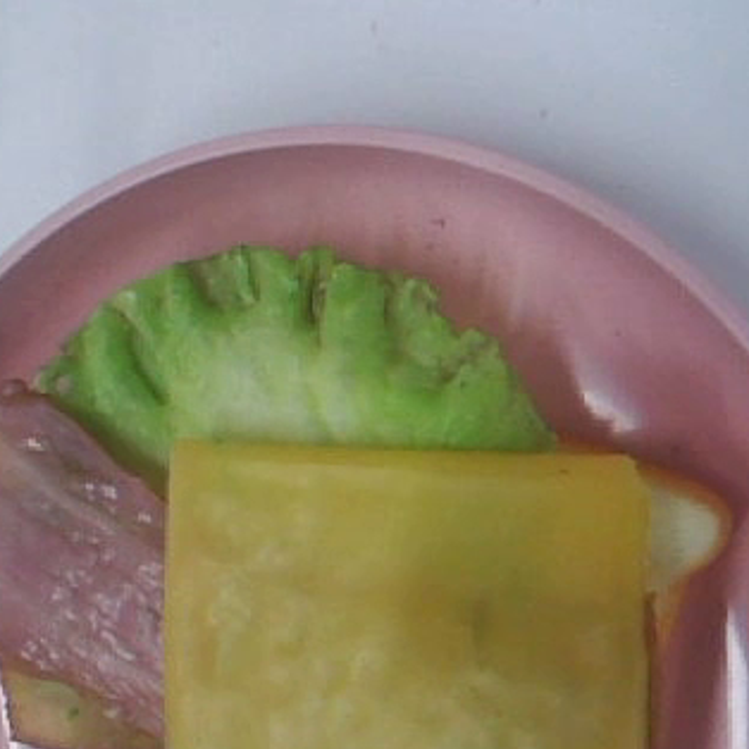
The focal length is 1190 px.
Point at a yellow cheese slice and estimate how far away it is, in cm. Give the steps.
Pixel: (406, 647)
Opposite edges: (168, 679), (645, 692)
Span in pixels = √((645 − 168)² + (692 − 679)²) = 477 px
True span ≈ 8.6 cm
Depth = focal length × true span / span in pixels = 1190 × 8.6 / 477 = 21.5 cm
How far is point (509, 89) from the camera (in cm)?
22.7
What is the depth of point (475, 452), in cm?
20.6
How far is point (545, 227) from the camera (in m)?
0.204
